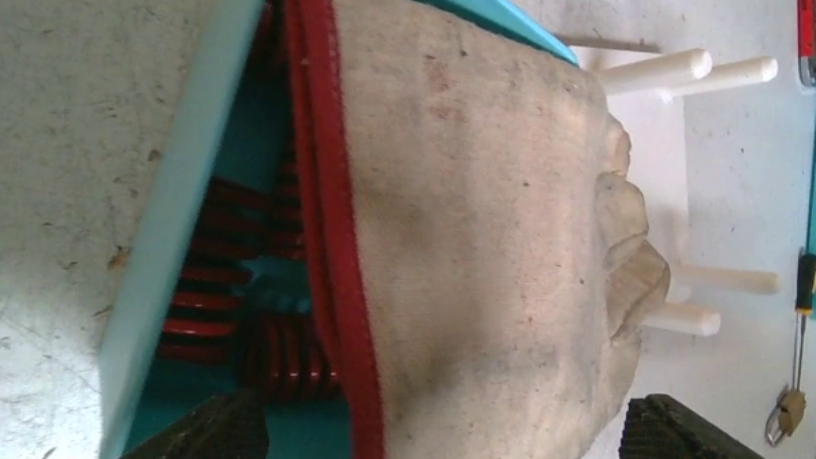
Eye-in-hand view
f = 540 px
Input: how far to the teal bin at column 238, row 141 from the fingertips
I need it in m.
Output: Approx. 0.125 m.
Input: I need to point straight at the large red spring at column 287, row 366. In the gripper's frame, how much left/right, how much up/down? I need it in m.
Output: Left by 0.049 m, then down by 0.034 m.
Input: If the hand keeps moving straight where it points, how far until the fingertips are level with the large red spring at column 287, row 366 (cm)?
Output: Approx. 5.7 cm.
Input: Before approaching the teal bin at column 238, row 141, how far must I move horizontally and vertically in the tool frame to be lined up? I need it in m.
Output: Left by 0.071 m, then up by 0.024 m.
